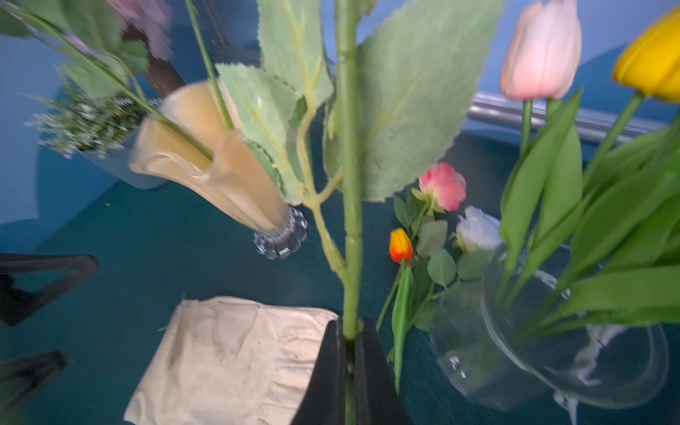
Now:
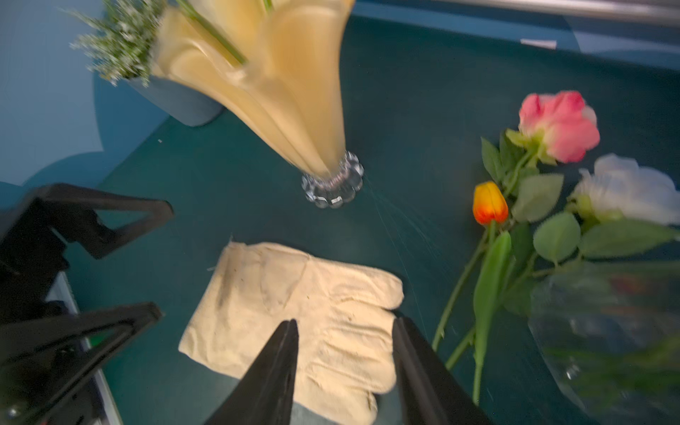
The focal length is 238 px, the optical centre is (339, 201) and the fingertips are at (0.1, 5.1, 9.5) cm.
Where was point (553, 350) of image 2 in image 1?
[445, 351]
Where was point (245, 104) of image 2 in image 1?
[207, 189]
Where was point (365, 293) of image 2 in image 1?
[309, 331]
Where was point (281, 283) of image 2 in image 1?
[234, 333]
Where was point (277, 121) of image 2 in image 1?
[232, 198]
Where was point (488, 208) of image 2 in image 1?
[398, 249]
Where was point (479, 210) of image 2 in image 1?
[392, 251]
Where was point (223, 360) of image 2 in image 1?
[173, 420]
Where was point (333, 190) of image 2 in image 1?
[280, 242]
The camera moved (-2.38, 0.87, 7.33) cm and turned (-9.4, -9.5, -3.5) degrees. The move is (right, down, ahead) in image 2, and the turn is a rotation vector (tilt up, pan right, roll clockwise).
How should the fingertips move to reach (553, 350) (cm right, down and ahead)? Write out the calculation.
In image 1: (445, 351)
Lens distortion: small
Corrected for the turn = (445, 351) rotated by (9.4, 9.5, 3.5) degrees = (476, 318)
Disparity in x = 476 − 553 = -77 px
Pixels from centre = 476 − 339 = 137 px
Depth = (focal length × move right − pixels from centre × move ahead) / disparity = (238 × (-2.38) − 137 × 7.33) / (-77) = (-566.44 − 1004.21) / (-77) = -1570.65 / (-77) = 20.4 cm
Right of the camera ≈ 18.3 cm
Down from the camera ≈ 12.0 cm
Offset = (right, down, depth) − fingertips = (18.3, 12.0, 20.4) − (0.1, 5.1, 9.5) = (18.2, 6.9, 10.9) cm
Would closing now pinch that exact spot? no
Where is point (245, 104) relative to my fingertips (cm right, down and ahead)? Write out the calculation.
In image 1: (207, 189)
Lens distortion: small, but non-square pixels can throw off triangulation
Depth by eye ≈ 16.7 cm
Right of the camera ≈ -6.6 cm
Down from the camera ≈ -6.3 cm
Offset = (right, down, depth) − fingertips = (-6.6, -6.3, 16.7) − (0.1, 5.1, 9.5) = (-6.7, -11.4, 7.2) cm
Would closing now pinch that exact spot? no
